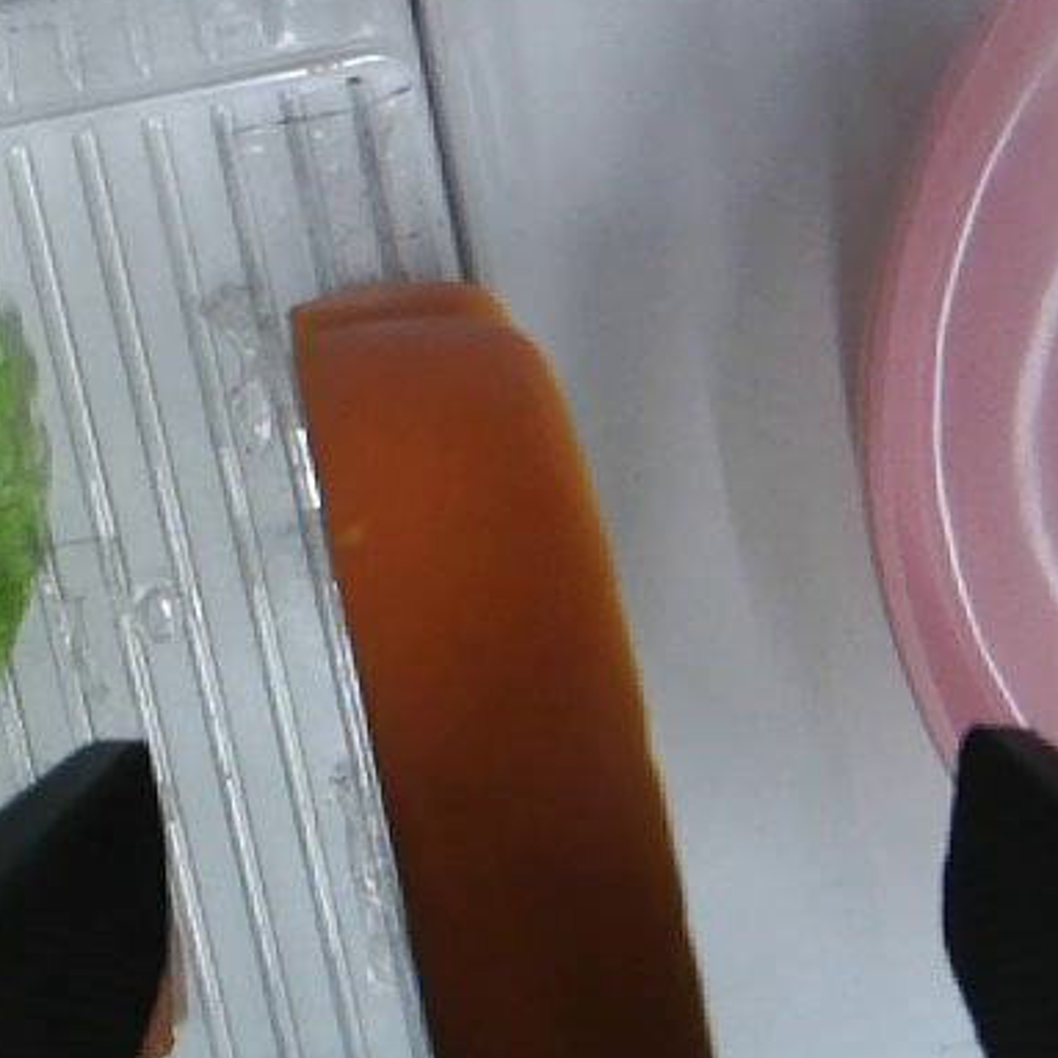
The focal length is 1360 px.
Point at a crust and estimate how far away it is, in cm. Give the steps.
Location: (501, 700)
Edges: (380, 775), (645, 721)
Apparent span = sqrt((645 - 380)**2 + (775 - 721)**2) = 270 px
True span ~ 1.7 cm
Depth = focal length * true span / apparent span = 1360 * 1.7 / 270 = 8.6 cm
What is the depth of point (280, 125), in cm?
21.3
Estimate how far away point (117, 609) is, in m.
0.223
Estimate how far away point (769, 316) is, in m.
0.215
